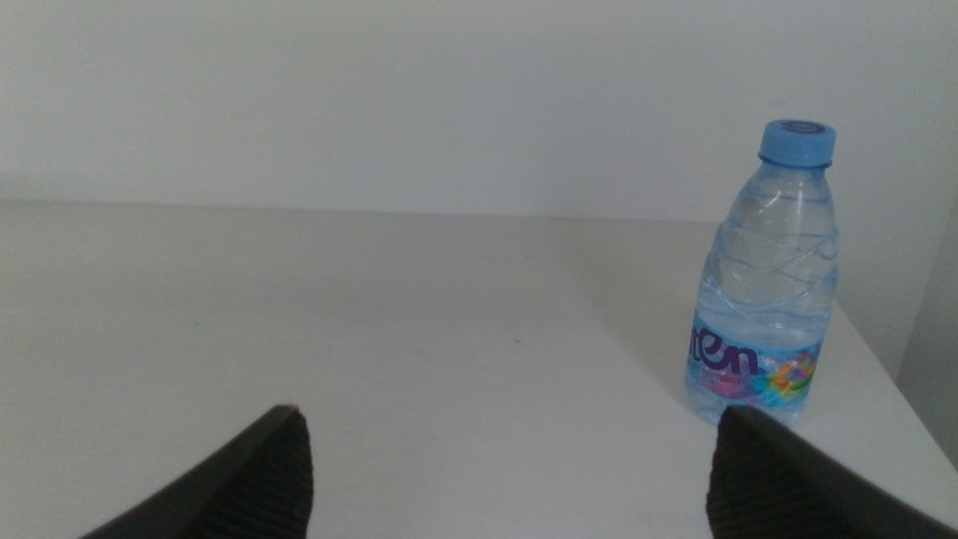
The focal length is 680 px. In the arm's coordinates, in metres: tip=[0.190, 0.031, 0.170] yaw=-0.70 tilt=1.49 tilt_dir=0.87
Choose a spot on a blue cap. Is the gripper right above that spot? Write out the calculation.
Blue cap: at (797, 141)
Spot straight below the gripper: below the picture
Error right in the picture ≈ 0.135 m
Error up in the picture ≈ 0.206 m
Picture right, in the arm's axes = (cos(yaw), sin(yaw)) = (cos(-0.70), sin(-0.70)) = (0.765, -0.644)
Picture up, in the arm's axes = (-sin(yaw), cos(yaw)) = (0.644, 0.765)
Move = error right × picture right + error up × picture up = 0.135 × (0.765, -0.644) + 0.206 × (0.644, 0.765) = (0.236, 0.071) m
Target = tip + move = (0.190, 0.031) + (0.236, 0.071) = (0.426, 0.102) m
Length of the move = √(0.236² + 0.071²) = 0.246 m
Lined up (within 0.02 m)? 0.246 ≥ 0.02, so no
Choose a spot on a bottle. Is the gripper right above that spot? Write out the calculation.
Bottle: at (770, 271)
Spot straight below the gripper: below the picture
Error right in the picture ≈ 0.132 m
Error up in the picture ≈ 0.202 m
Picture right, in the arm's axes = (cos(yaw), sin(yaw)) = (cos(-0.70), sin(-0.70)) = (0.765, -0.644)
Picture up, in the arm's axes = (-sin(yaw), cos(yaw)) = (0.644, 0.765)
Move = error right × picture right + error up × picture up = 0.132 × (0.765, -0.644) + 0.202 × (0.644, 0.765) = (0.231, 0.070) m
Target = tip + move = (0.190, 0.031) + (0.231, 0.070) = (0.421, 0.101) m
Length of the move = √(0.231² + 0.070²) = 0.241 m
Lined up (within 0.02 m)? 0.241 ≥ 0.02, so no
